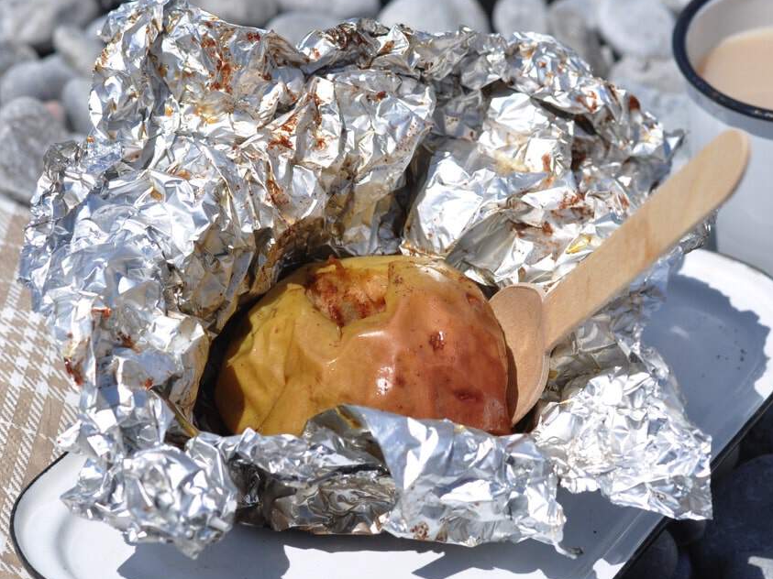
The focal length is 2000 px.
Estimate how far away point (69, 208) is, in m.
0.518
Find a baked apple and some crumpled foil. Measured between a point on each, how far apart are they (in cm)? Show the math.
Baked apple: pixel (367, 347), depth ~ 51.5 cm
Crumpled foil: pixel (343, 182), depth ~ 55.3 cm
Offset in the image plane ~ 4.5 cm
Depth offset = 55.3 - 51.5 = 3.8 cm
Distance = sqrt(offset in the image plane**2 + depth offset**2) = sqrt(4.5**2 + 3.8**2) = 5.9 cm
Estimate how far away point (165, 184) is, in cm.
52.6
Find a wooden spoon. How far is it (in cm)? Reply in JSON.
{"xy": [614, 263], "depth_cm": 49.5}
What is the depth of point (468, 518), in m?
0.487
